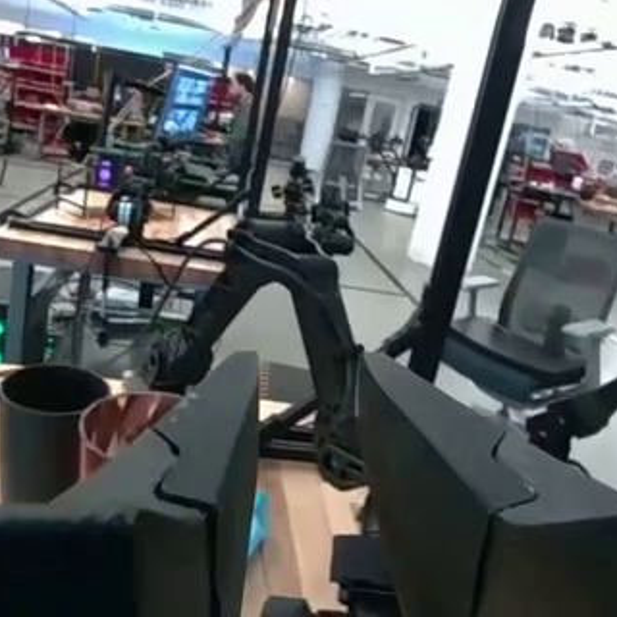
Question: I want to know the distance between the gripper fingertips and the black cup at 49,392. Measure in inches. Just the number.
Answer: 15.8

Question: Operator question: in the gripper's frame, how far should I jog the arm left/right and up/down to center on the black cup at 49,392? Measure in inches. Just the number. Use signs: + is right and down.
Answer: -6.7, 7.3

